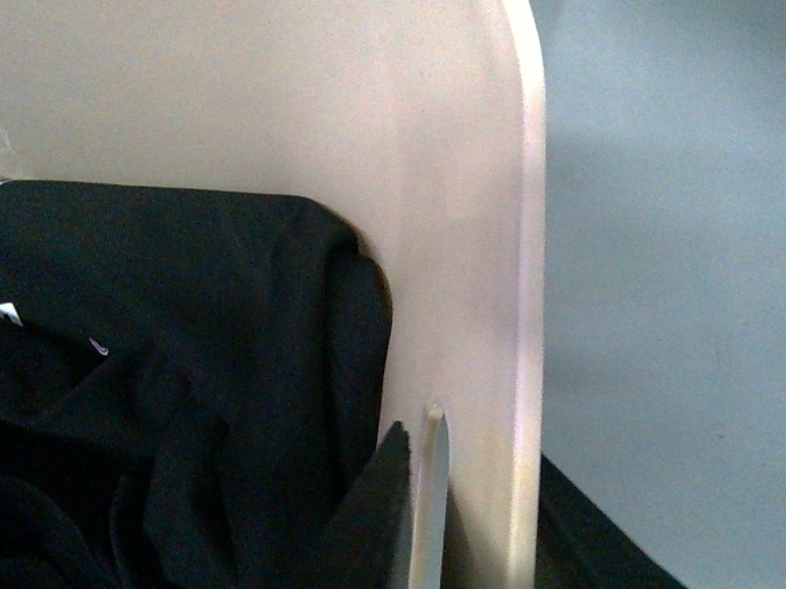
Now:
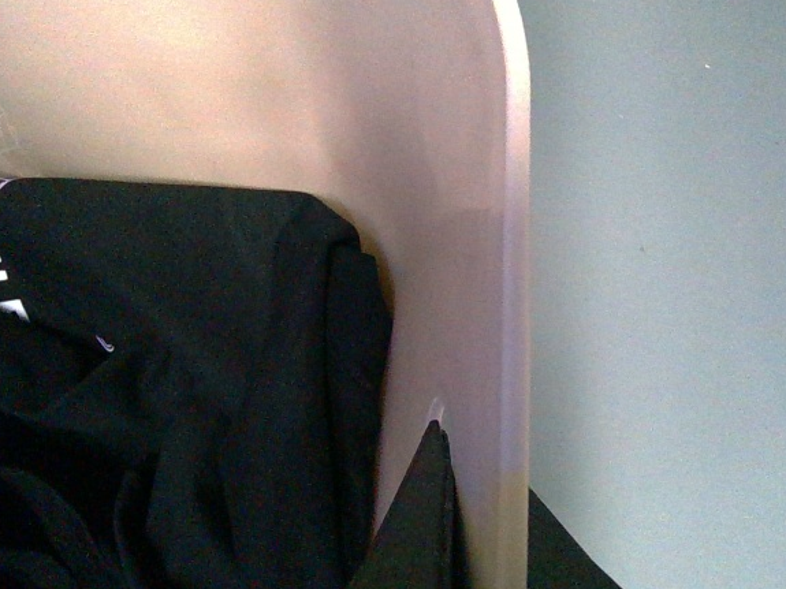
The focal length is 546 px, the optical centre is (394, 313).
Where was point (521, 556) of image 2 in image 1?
on the gripper
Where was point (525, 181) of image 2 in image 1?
moved
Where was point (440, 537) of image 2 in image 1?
on the gripper
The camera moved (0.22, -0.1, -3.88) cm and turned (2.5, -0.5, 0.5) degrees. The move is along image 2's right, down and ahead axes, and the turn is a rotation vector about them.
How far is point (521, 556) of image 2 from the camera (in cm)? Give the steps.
Same point in image 1: it moves with the camera, so can't triangulate
Depth ≈ 6.5 cm
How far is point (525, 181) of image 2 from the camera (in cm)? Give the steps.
Same point in image 1: it moved, so can't triangulate
Depth ≈ 6.9 cm
